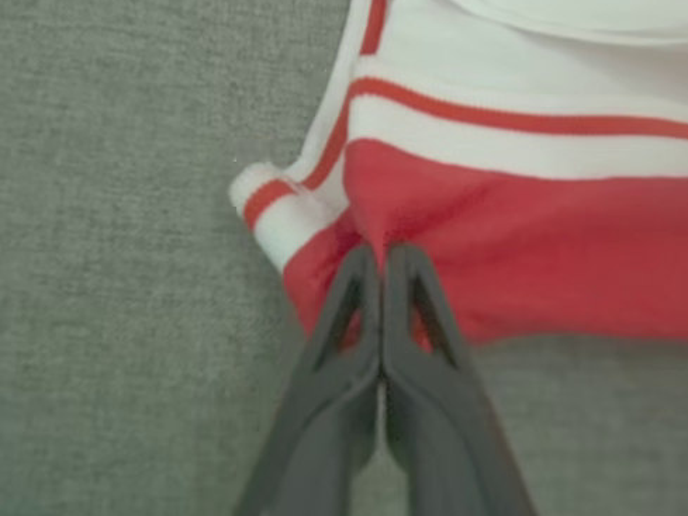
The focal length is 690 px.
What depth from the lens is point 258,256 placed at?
130 millimetres

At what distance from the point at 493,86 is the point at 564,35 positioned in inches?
0.98

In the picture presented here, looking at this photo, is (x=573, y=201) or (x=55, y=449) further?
(x=573, y=201)

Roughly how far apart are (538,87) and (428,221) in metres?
0.049

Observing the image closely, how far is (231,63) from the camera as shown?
0.144 meters

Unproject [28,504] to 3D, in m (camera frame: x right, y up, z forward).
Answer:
(-0.051, -0.040, 0.111)

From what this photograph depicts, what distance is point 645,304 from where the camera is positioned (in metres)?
0.143

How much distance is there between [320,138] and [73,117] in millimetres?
48

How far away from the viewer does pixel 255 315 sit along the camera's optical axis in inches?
4.98

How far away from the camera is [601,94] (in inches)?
6.14

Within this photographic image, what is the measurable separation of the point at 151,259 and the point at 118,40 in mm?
48

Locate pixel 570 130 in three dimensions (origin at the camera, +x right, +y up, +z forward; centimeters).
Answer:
(5.0, 2.8, 14.9)

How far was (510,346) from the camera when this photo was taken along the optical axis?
5.47 inches

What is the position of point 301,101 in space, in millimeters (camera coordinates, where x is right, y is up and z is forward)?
(-9, 33, 143)

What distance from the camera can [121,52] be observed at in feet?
0.456

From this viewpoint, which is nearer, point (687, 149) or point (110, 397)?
point (110, 397)

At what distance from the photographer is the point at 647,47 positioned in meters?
0.158

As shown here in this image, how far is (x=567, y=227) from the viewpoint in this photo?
0.141 m

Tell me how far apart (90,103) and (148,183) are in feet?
0.066

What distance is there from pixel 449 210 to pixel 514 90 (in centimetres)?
3.9
